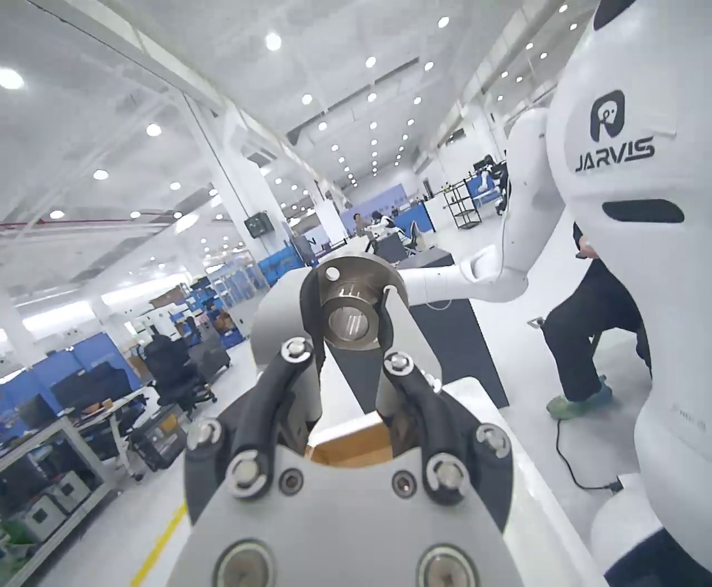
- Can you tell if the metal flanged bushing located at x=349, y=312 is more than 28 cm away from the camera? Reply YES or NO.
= NO
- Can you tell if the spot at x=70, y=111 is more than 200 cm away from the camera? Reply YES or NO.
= YES
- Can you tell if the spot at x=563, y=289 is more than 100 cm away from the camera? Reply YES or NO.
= YES
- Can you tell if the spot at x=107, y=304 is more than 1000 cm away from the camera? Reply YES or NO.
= NO
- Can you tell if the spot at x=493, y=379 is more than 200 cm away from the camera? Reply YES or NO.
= NO
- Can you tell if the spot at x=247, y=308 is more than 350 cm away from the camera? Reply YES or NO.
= YES
